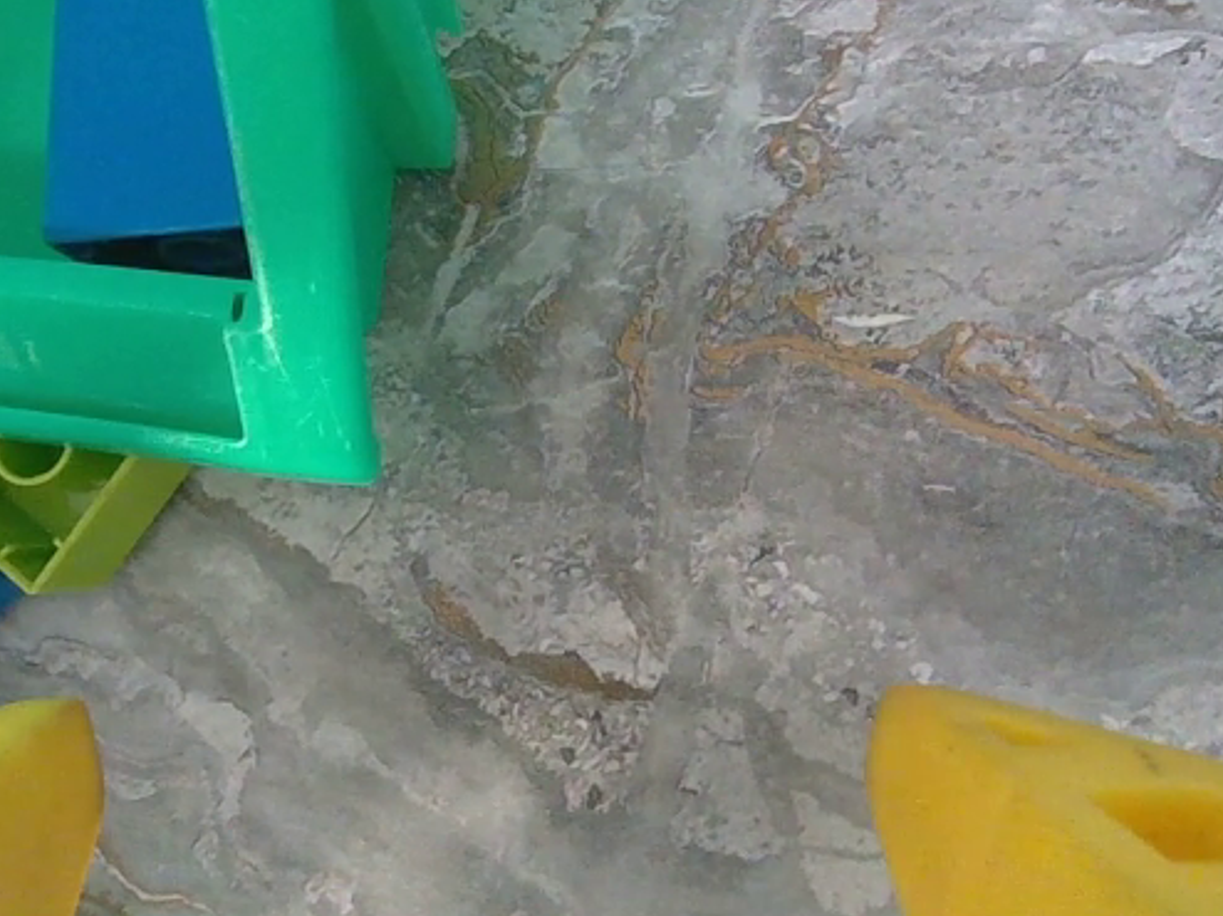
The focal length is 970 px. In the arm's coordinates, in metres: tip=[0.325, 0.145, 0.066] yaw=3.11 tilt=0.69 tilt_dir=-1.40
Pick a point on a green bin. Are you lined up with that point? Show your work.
Green bin: pixel (285, 152)
Spot straight below the gripper: (540, 694)
Offset right in the picture ≈ -0.015 m
Offset up in the picture ≈ 0.055 m
Picture right, in the arm's axes = (cos(yaw), sin(yaw)) = (cos(3.11), sin(3.11)) = (-1.000, 0.032)
Picture up, in the arm's axes = (-sin(yaw), cos(yaw)) = (-0.032, -1.000)
Move = offset right × picture right + offset up × picture up = -0.015 × (-1.000, 0.032) + 0.055 × (-0.032, -1.000) = (0.013, -0.055) m
Target = tip + move = (0.325, 0.145) + (0.013, -0.055) = (0.338, 0.090) m
Distance to move = √(0.013² + (-0.055)²) = 0.057 m
Lined up (within 0.02 m)? 0.057 ≥ 0.02, so no
